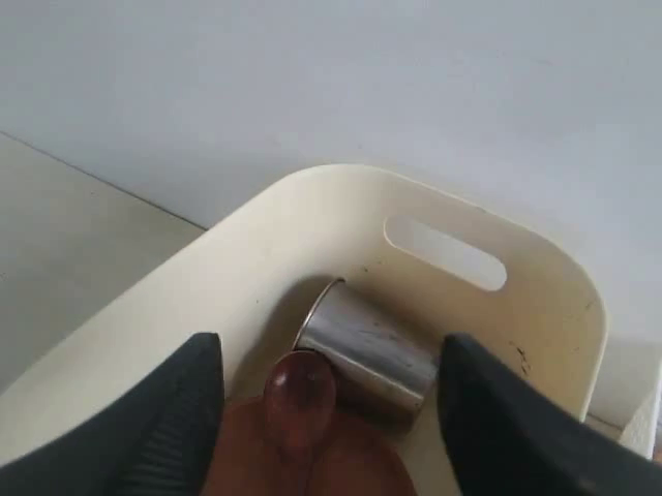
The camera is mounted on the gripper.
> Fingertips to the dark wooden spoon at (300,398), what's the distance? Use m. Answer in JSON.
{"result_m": 0.179}
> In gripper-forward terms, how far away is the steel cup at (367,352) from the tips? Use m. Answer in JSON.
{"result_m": 0.153}
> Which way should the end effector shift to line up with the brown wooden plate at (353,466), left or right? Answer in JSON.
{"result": "right"}
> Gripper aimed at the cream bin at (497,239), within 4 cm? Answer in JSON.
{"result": false}
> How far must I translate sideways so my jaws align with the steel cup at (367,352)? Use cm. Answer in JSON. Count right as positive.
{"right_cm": 2.3}
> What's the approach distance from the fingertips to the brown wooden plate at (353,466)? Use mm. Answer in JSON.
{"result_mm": 115}
